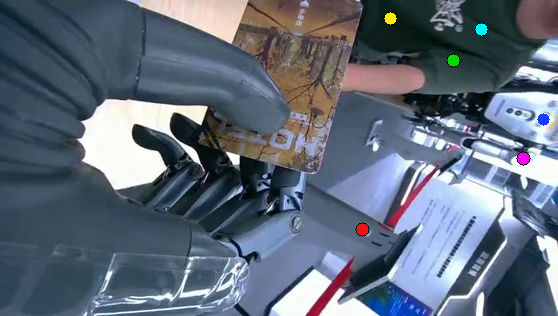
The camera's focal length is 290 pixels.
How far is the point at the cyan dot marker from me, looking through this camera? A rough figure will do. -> Around 0.7 m.
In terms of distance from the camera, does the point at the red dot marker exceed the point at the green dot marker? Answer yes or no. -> Yes.
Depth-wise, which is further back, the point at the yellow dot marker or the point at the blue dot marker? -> Farther: the point at the blue dot marker
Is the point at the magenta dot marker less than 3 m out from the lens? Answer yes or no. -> Yes.
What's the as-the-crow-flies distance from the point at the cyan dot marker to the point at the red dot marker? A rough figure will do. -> About 0.9 m, straight-line.
